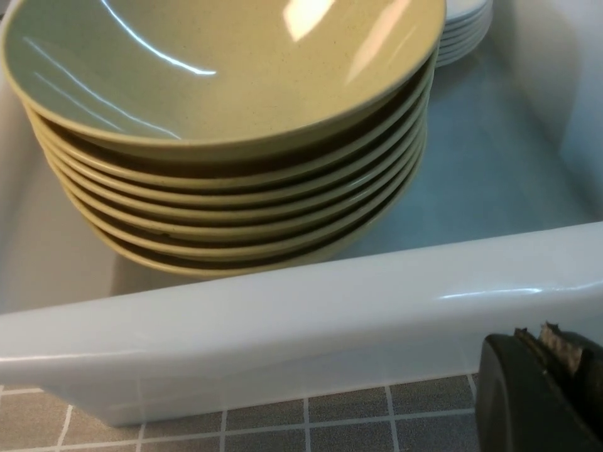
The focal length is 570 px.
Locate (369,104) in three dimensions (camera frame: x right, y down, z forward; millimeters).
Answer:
(27, -49, 230)

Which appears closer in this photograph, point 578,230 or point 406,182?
point 578,230

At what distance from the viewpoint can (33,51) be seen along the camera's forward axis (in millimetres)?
295

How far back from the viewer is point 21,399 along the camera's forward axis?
14.25 inches

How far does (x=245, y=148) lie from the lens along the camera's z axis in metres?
0.224

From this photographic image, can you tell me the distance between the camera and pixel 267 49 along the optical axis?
0.361 metres

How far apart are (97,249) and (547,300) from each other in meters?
0.287

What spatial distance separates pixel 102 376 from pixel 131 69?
20.3cm

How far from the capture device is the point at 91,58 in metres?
0.324

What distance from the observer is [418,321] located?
0.195 m

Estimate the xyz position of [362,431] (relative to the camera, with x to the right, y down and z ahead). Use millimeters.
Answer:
(34, 116, 318)

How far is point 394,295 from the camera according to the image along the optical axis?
198 mm

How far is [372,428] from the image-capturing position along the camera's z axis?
1.043ft

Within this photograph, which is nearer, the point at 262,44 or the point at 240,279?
the point at 240,279

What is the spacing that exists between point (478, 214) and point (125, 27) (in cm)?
26.3

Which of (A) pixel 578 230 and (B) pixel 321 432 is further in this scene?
(B) pixel 321 432

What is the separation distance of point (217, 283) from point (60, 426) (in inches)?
8.12

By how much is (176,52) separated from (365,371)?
226mm

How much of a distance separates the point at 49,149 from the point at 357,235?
153 millimetres

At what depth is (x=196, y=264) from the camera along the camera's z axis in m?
0.276

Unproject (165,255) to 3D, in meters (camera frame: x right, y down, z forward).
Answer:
(-0.067, 0.015, 0.283)
